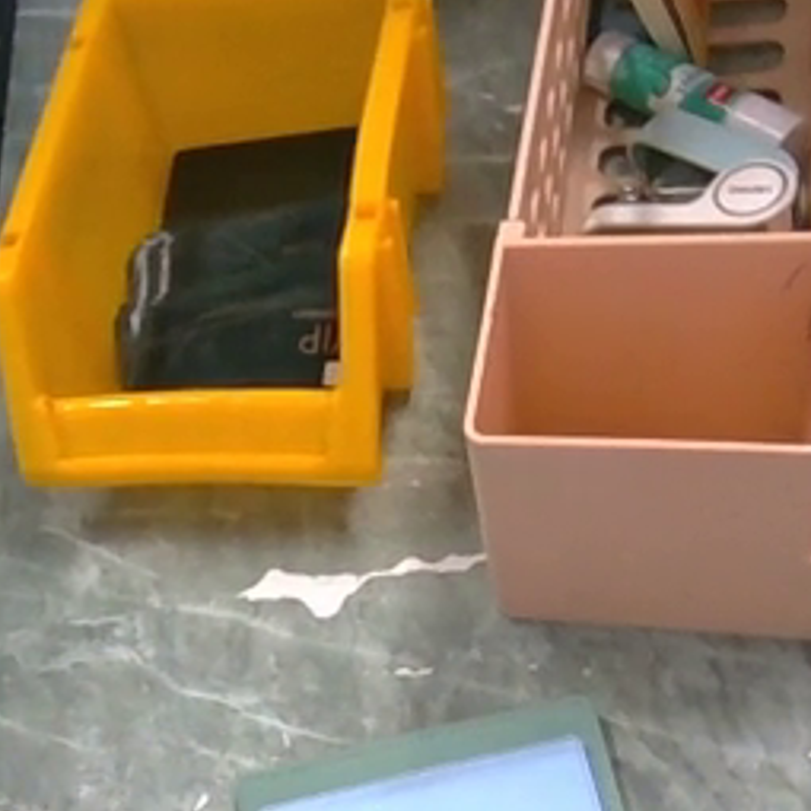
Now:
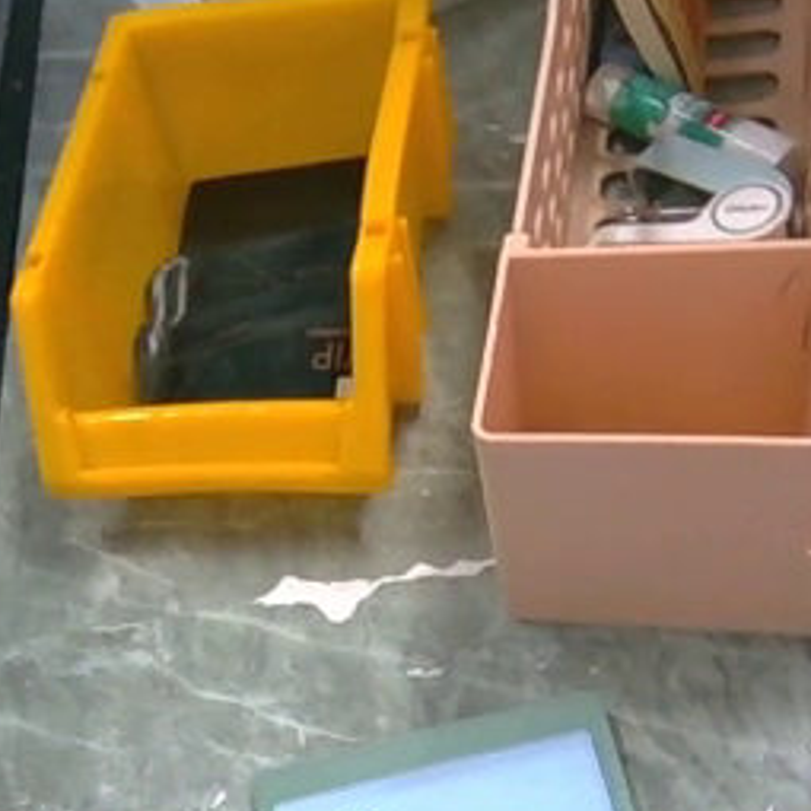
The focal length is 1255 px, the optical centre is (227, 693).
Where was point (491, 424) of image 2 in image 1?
[484, 425]
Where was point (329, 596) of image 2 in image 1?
[315, 590]
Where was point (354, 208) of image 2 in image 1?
[343, 186]
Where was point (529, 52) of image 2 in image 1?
[527, 17]
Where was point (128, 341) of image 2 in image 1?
[109, 321]
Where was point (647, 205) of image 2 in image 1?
[646, 182]
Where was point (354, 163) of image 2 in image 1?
[344, 135]
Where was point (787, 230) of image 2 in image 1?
[792, 214]
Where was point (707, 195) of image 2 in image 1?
[709, 174]
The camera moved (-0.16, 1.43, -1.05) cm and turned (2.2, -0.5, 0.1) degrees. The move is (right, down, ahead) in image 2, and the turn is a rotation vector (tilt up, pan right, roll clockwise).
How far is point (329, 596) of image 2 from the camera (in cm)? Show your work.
Same point in image 1: (315, 590)
Lens distortion: small
With the camera's turn undone = (315, 590) rotated by (-2.2, 0.5, -0.1) degrees = (326, 638)
Disparity in y = 638 - 596 = 42 px
Pixels from centre = 638 - 693 = -55 px
Depth = (focal length * move down - pixels from centre * move ahead) / disparity = (1255 * 1.43 - (-55) * (-1.05)) / 42 = (1794.65 - 57.75) / 42 = 1736.9 / 42 = 41.4 cm
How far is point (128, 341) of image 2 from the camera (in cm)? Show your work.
Same point in image 1: (109, 321)
Lens distortion: small
With the camera's turn undone = (109, 321) rotated by (-2.2, 0.5, -0.1) degrees = (121, 373)
Disparity in y = 373 - 341 = 32 px
Pixels from centre = 373 - 693 = -320 px
Depth = (focal length * move down - pixels from centre * move ahead) / disparity = (1255 * 1.43 - (-320) * (-1.05)) / 32 = (1794.65 - 336) / 32 = 1458.65 / 32 = 45.6 cm
